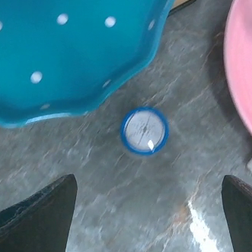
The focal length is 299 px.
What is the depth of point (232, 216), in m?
0.130
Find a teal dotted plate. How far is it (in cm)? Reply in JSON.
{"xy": [39, 33], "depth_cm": 20.5}
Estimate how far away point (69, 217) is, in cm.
13.8
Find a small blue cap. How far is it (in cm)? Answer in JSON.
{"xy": [144, 130], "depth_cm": 16.7}
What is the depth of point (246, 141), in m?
0.235
